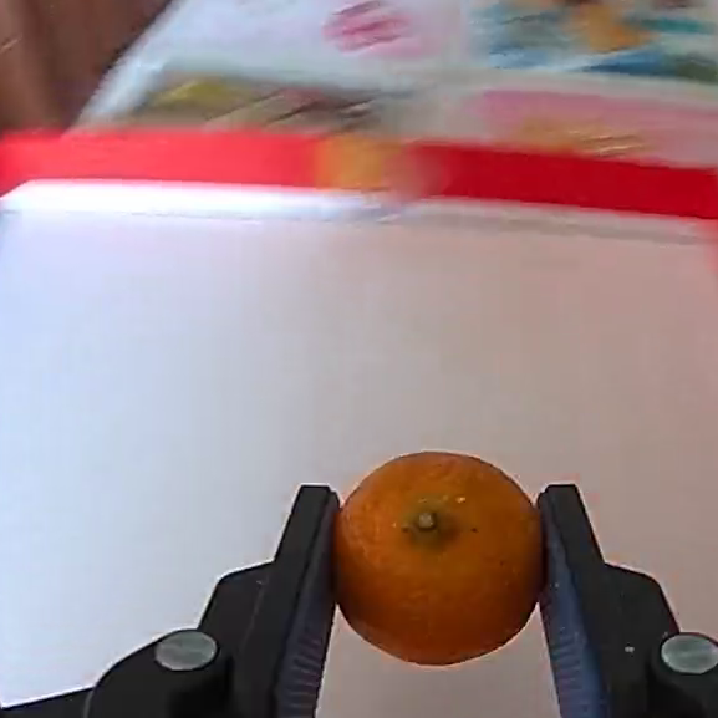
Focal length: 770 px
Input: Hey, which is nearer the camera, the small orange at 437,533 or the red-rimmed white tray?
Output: the small orange
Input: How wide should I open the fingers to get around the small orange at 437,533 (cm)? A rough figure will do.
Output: 3 cm
